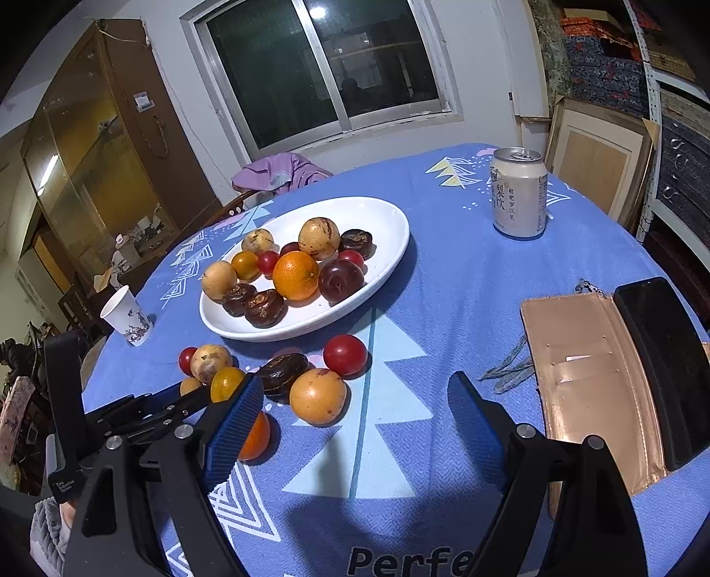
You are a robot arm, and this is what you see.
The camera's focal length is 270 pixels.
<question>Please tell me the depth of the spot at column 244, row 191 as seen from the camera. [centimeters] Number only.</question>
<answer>109.0</answer>
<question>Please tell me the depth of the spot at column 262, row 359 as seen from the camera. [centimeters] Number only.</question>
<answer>24.3</answer>
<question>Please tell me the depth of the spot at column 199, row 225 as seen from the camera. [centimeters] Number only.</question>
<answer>116.5</answer>
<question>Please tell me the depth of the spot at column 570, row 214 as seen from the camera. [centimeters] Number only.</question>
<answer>24.6</answer>
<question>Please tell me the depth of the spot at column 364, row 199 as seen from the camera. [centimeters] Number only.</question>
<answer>35.0</answer>
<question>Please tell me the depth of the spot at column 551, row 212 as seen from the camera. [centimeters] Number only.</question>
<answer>25.8</answer>
